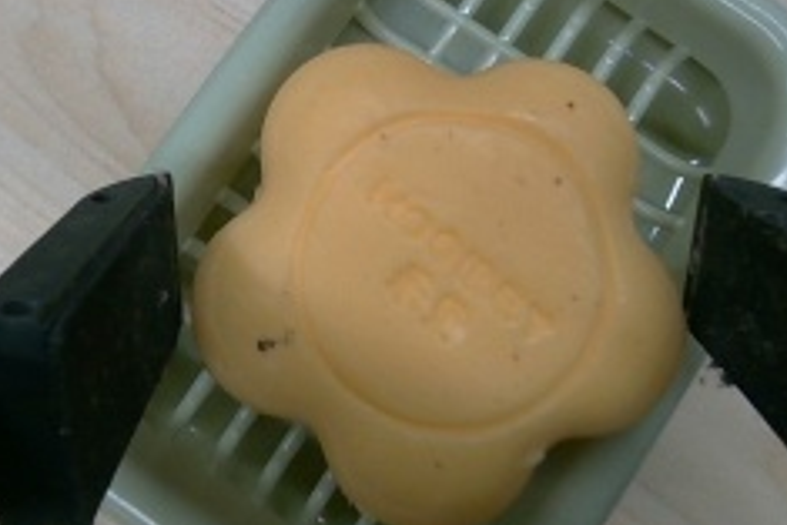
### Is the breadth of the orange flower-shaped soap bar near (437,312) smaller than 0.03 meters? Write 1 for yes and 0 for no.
0

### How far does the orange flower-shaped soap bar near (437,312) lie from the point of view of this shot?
~76 millimeters

